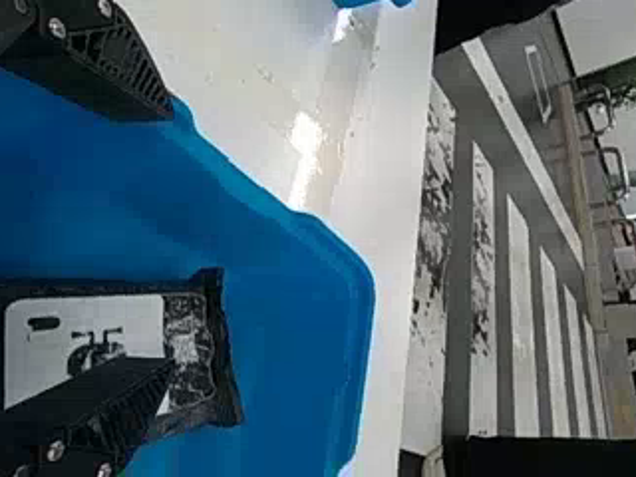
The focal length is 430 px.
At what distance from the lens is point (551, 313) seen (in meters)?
4.007

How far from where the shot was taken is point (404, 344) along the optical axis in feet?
1.476

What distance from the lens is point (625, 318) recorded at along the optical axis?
5.829 metres

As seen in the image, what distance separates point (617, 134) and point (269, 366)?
29.042ft

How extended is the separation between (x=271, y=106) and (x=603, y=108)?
28.061ft

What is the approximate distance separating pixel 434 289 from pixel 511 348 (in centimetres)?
121.0

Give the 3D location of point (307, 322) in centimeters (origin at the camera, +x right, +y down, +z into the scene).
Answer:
(-0.7, 5.5, 28.4)

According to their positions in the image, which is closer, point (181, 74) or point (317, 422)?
point (317, 422)

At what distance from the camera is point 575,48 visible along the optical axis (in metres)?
7.200

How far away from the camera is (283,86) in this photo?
15.12 inches

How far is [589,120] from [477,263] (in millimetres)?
6210

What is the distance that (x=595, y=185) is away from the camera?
6.901 meters

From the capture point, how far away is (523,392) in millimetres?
3020

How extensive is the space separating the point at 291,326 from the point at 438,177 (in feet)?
7.834

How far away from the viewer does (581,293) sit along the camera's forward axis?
5.395 m

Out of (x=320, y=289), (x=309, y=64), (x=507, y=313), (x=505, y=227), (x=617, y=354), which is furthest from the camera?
(x=617, y=354)

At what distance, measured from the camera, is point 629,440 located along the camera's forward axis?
1.653m

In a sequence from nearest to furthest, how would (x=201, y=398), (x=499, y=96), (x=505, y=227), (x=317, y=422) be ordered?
(x=201, y=398) → (x=317, y=422) → (x=505, y=227) → (x=499, y=96)

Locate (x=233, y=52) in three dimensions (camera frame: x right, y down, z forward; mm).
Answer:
(-67, -149, 345)

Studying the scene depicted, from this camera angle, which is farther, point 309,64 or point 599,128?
point 599,128

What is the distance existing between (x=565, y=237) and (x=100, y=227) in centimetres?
592.5

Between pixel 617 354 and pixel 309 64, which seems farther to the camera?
pixel 617 354

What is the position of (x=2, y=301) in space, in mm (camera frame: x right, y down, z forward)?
(-120, 24, 166)
